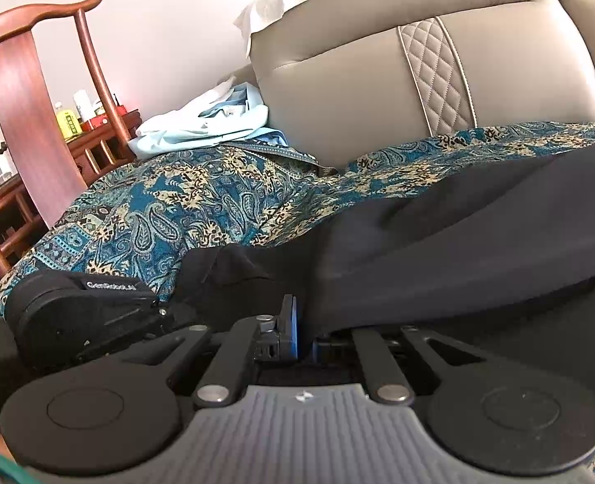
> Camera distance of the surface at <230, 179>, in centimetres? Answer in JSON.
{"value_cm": 47.9}
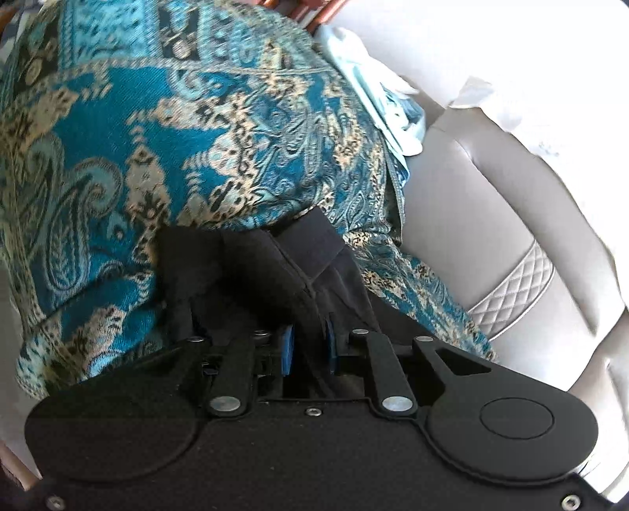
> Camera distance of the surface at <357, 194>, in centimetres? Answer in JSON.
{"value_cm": 40.1}
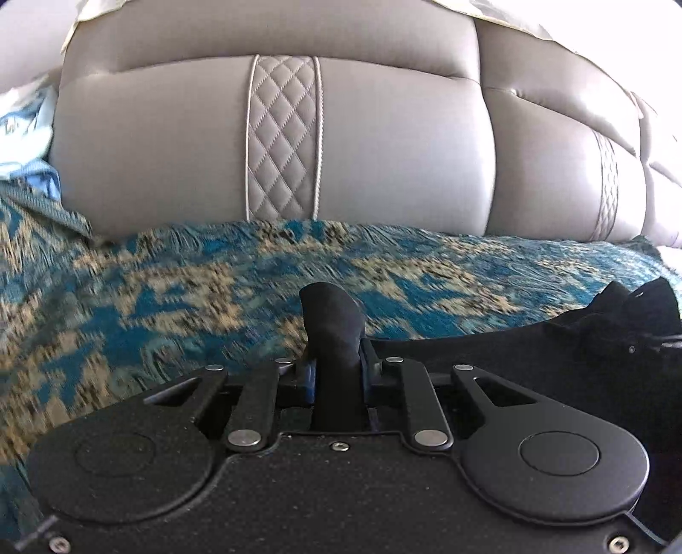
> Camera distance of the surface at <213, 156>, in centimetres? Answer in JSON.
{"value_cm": 32.7}
